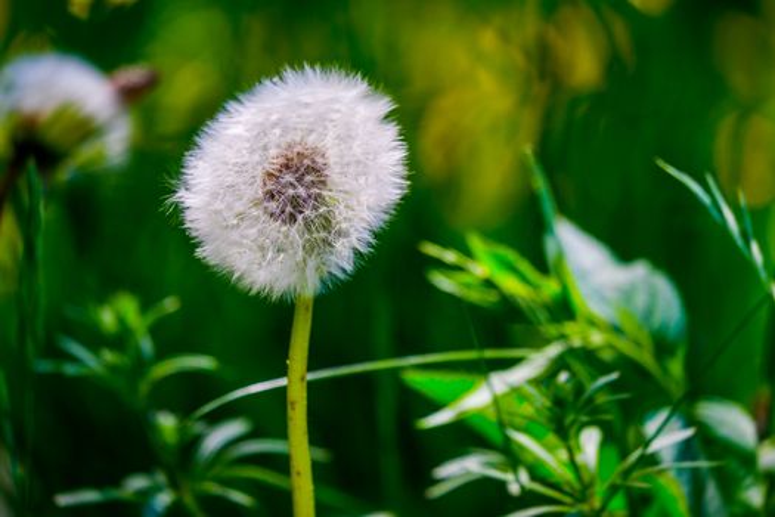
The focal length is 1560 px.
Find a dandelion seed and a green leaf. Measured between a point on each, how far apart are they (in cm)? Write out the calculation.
Dandelion seed: at (293, 180), depth ≈ 26.9 cm
Green leaf: at (496, 386), depth ≈ 33.2 cm
Difference in the image plane ≈ 5.7 cm
Depth difference = 33.2 - 26.9 = 6.3 cm
Straight-line distance = √(difference in the image plane² + depth difference²) = √(5.7² + 6.3²) = 8.5 cm
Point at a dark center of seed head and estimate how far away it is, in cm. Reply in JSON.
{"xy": [294, 183], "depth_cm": 27.0}
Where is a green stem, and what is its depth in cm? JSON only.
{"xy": [363, 370], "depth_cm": 30.6}
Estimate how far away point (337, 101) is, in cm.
28.9
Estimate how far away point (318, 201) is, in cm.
27.2
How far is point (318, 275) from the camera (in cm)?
26.4
